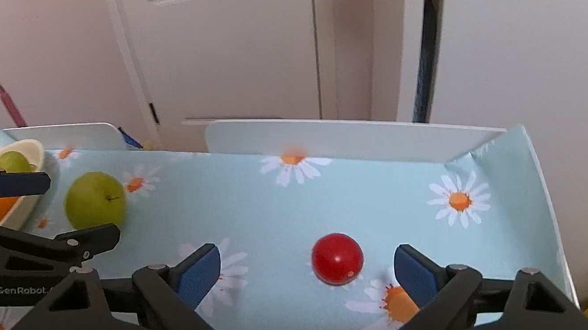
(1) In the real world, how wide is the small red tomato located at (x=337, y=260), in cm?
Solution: Something like 3.2 cm.
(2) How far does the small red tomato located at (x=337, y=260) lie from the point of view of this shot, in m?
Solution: 0.190 m from the camera.
